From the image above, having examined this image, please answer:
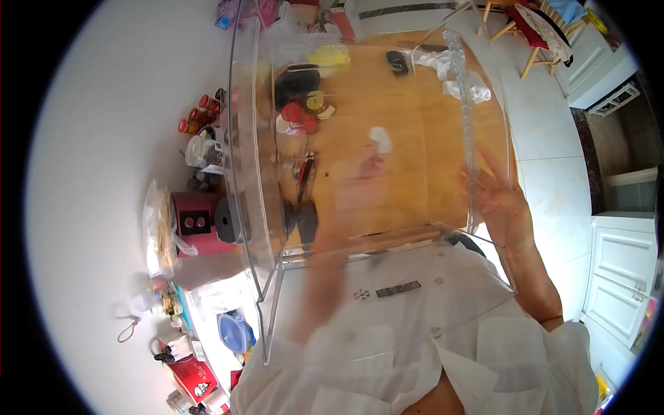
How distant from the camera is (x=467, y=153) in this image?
0.249 m

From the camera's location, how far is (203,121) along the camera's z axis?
0.810 m

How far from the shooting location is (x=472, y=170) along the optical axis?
249 millimetres

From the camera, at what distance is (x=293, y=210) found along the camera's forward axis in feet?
2.366

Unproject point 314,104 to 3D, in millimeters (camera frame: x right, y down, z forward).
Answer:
(-110, -346, 613)

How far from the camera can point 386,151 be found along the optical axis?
0.339 m

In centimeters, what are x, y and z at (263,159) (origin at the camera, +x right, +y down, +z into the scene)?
(-30.3, -18.7, 69.4)

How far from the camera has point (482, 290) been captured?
218 millimetres

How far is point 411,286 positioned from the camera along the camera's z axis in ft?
0.808

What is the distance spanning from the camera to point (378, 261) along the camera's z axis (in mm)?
324

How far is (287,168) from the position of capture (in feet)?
2.383

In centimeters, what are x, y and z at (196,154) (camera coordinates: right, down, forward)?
(-49.8, -18.9, 54.3)
